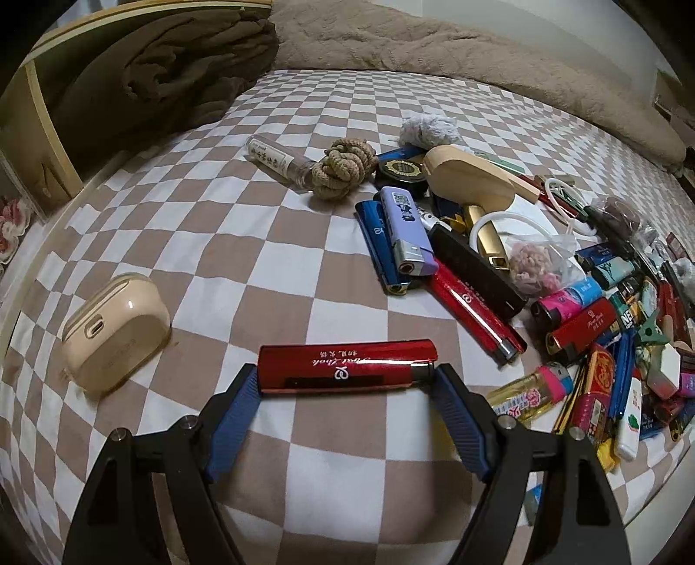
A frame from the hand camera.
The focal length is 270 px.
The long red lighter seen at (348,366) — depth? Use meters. 0.106 meters
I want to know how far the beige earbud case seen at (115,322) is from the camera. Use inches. 3.5 inches
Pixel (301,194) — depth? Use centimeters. 19.8 centimeters
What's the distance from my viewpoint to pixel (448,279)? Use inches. 5.6 inches
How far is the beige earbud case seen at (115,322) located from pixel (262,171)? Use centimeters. 18.4 centimeters
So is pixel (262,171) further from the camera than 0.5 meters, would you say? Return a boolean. False
